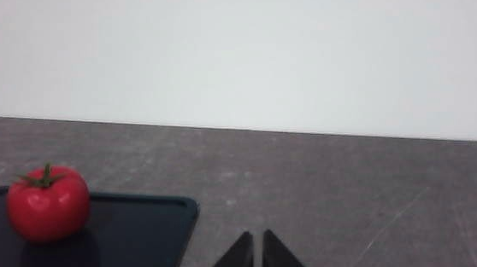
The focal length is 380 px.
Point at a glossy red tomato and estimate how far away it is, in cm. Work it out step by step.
Location: (48, 202)
Opposite edges: (34, 171), (63, 237)
Span in the image = √((63 − 34)² + (237 − 171)²) = 72 px
True span ≈ 7.3 cm
Depth = focal length × true span ÷ span in the image = 380 × 7.3 ÷ 72 = 38.5 cm
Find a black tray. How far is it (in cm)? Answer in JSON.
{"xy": [137, 246], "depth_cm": 39.4}
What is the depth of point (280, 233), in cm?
42.6
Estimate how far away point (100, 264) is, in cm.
36.5
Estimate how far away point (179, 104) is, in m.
0.723
